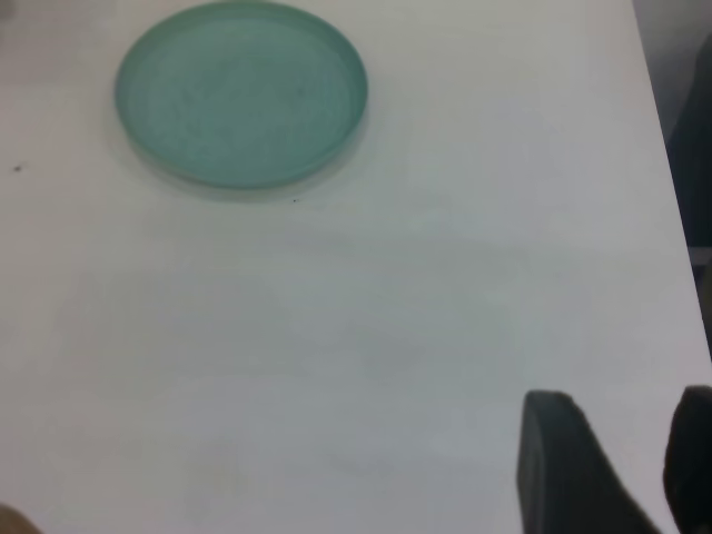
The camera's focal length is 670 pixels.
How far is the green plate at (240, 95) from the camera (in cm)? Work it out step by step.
Real size ≈ 20.7 cm
Opposite edges: (116, 95), (366, 95)
Apparent size = 366 - 116 = 250 px
Distance = focal length * real size / apparent size = 670 * 20.7 / 250 = 55.5 cm
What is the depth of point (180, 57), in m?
0.591
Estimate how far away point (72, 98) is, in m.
0.567
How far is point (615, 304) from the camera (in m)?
0.492
